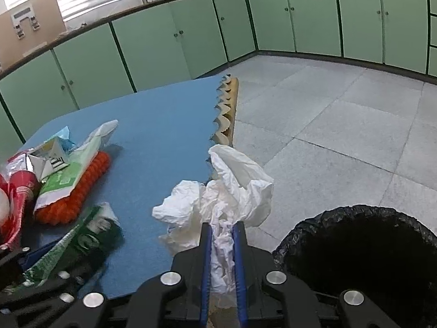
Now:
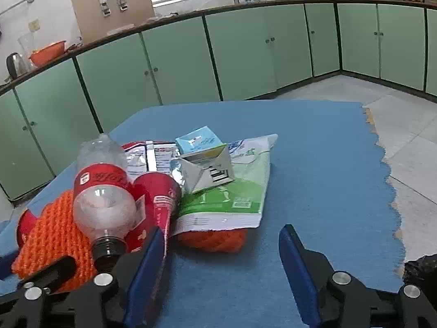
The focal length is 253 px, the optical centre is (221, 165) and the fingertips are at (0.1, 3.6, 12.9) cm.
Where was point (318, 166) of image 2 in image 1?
[157, 140]
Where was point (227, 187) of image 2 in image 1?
[63, 170]
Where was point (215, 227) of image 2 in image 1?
[48, 202]
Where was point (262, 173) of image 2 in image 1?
[86, 154]
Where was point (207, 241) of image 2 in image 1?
[49, 215]
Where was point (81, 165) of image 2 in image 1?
out of view
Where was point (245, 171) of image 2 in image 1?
[79, 155]
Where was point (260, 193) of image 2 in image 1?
[79, 170]
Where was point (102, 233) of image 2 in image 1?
out of view
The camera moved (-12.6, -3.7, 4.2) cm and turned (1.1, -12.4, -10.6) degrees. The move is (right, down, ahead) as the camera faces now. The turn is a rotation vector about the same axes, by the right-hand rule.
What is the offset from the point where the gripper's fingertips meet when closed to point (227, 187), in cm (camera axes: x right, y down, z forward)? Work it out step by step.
Same point in image 1: (63, 170)
Lens distortion: too large to triangulate
Depth ~ 23.5 cm
Right of the camera = (x - centre x) * depth / focal length = (227 - 221) * 23.5 / 253 = 0.6 cm
Down from the camera = (y - centre y) * depth / focal length = (187 - 165) * 23.5 / 253 = 2.0 cm
From the fingertips = (right, down, depth) - fingertips = (0.6, 2.0, 23.5) - (0.1, 3.6, 12.9) = (0.5, -1.6, 10.6) cm
Is that point where the fingertips would close? no
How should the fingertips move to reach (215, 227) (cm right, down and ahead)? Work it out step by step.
Same point in image 1: (48, 202)
Lens distortion: too large to triangulate
Depth ~ 20.4 cm
Right of the camera = (x - centre x) * depth / focal length = (215 - 221) * 20.4 / 253 = -0.5 cm
Down from the camera = (y - centre y) * depth / focal length = (227 - 165) * 20.4 / 253 = 5.0 cm
From the fingertips = (right, down, depth) - fingertips = (-0.5, 5.0, 20.4) - (0.1, 3.6, 12.9) = (-0.6, 1.4, 7.5) cm
Is that point where the fingertips would close? no
